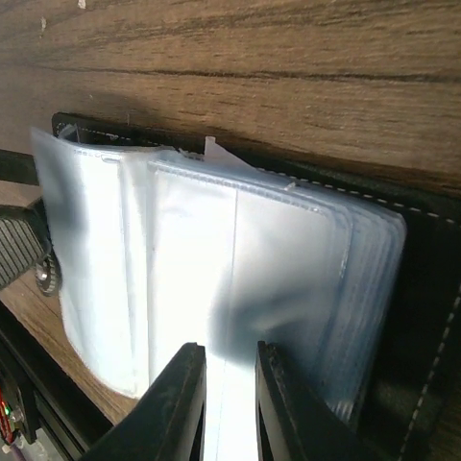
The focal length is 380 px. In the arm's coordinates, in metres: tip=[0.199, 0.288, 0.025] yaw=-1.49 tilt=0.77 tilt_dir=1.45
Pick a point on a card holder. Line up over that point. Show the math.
Card holder: at (454, 237)
Spot straight below the gripper: (242, 359)
Gap right in the image: about 0.041 m
Gap up in the image: about 0.041 m
Image right, in the arm's axes = (cos(yaw), sin(yaw)) = (cos(-1.49), sin(-1.49)) = (0.081, -0.997)
Image up, in the arm's axes = (-sin(yaw), cos(yaw)) = (0.997, 0.081)
Move = gap right * image right + gap up * image up = 0.041 * (0.081, -0.997) + 0.041 * (0.997, 0.081) = (0.044, -0.038) m
New position = tip + move = (0.199, 0.288) + (0.044, -0.038) = (0.243, 0.250) m
Distance to move = sqrt(0.044^2 + (-0.038)^2) = 0.058 m
Lined up to begin with (within 0.02 m)? 0.058 >= 0.02, so no
